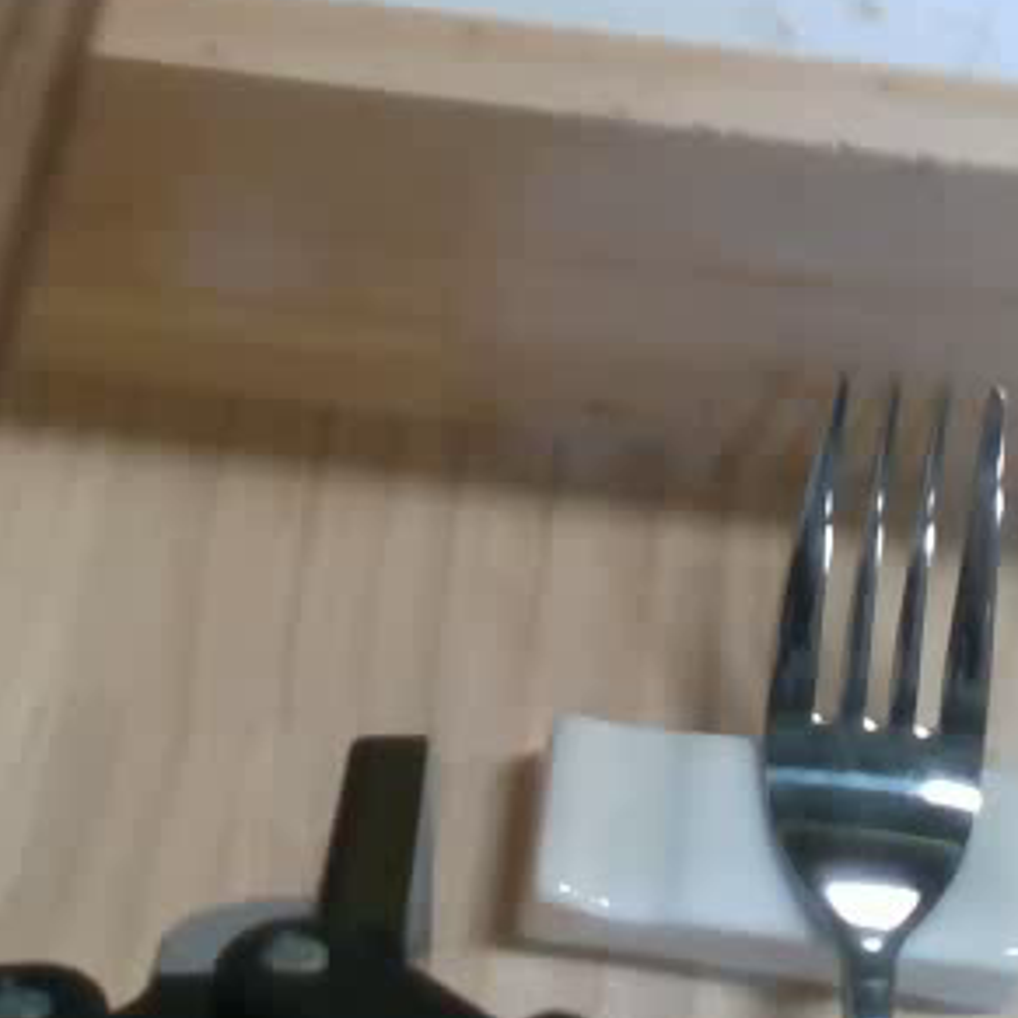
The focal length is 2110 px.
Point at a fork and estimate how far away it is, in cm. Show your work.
Pixel: (872, 795)
Opposite edges: (763, 754), (979, 770)
Span in pixels = sqrt((979 - 763)^2 + (770 - 754)^2) = 217 px
Real span: about 3.1 cm
Depth = focal length * real span / span in pixels = 2110 * 3.1 / 217 = 30.1 cm
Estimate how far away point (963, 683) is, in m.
0.314
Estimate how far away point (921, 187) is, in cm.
28.6
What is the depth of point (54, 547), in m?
0.346
